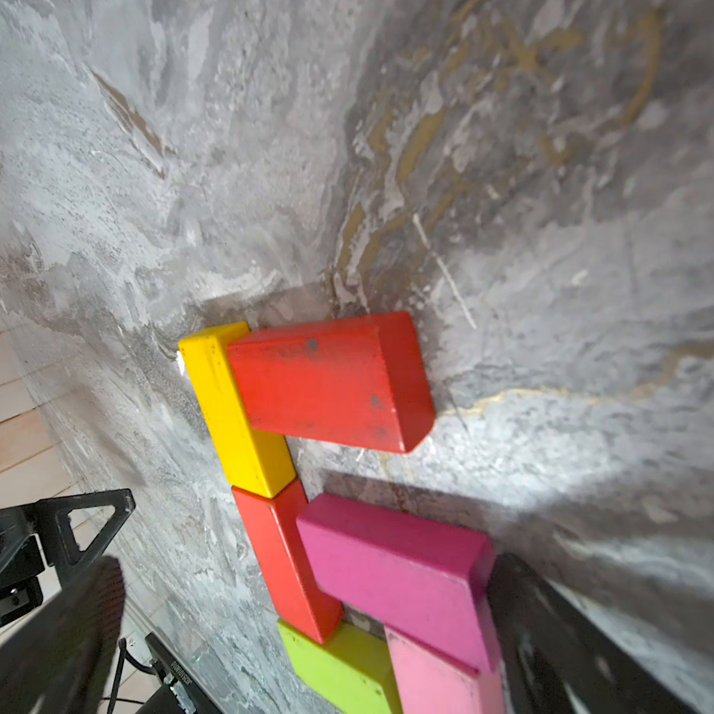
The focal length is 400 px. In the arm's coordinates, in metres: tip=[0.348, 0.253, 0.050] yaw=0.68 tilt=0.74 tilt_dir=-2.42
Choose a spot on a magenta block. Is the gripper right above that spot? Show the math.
Magenta block: at (391, 575)
Going straight down, the gripper lands at: (398, 486)
Offset right in the image: about 0.009 m
Offset up in the image: about -0.014 m
Image right, in the arm's axes = (cos(yaw), sin(yaw)) = (cos(0.68), sin(0.68)) = (0.778, 0.629)
Image up, in the arm's axes = (-sin(yaw), cos(yaw)) = (-0.629, 0.778)
Move = offset right * image right + offset up * image up = 0.009 * (0.778, 0.629) + (-0.014) * (-0.629, 0.778) = (0.016, -0.005) m
New position = tip + move = (0.348, 0.253) + (0.016, -0.005) = (0.364, 0.248) m
Length of the move = sqrt(0.016^2 + (-0.005)^2) = 0.017 m
Lined up (within 0.02 m)? 0.017 < 0.02, so yes
